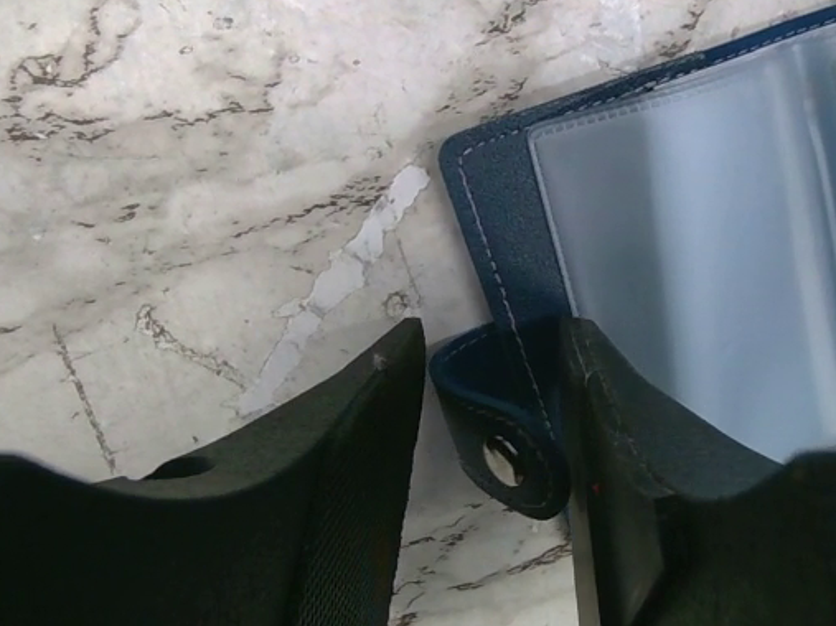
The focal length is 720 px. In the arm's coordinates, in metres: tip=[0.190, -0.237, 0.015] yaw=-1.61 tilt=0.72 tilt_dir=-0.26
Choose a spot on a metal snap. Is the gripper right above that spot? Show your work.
Metal snap: at (503, 462)
Where the gripper would land: (489, 330)
Error right in the image ≈ 0.001 m
Error up in the image ≈ -0.022 m
Image right, in the arm's axes = (cos(yaw), sin(yaw)) = (cos(-1.61), sin(-1.61)) = (-0.039, -0.999)
Image up, in the arm's axes = (-sin(yaw), cos(yaw)) = (0.999, -0.039)
Move = error right × image right + error up × image up = 0.001 × (-0.039, -0.999) + (-0.022) × (0.999, -0.039) = (-0.022, 0.000) m
Target = tip + move = (0.190, -0.237) + (-0.022, 0.000) = (0.168, -0.237) m
Distance to move = √((-0.022)² + 0.000²) = 0.022 m
Lined up (within 0.02 m)? 0.022 ≥ 0.02, so no
